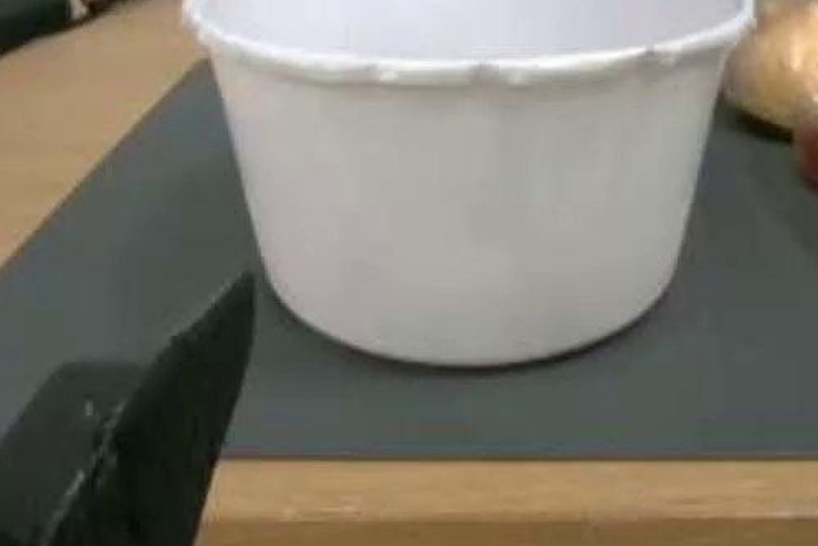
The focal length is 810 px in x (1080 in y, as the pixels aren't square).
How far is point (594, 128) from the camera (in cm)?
27.0
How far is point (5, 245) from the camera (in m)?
0.388
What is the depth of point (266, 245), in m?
0.325
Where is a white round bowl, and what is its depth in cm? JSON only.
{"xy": [468, 141], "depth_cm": 26.3}
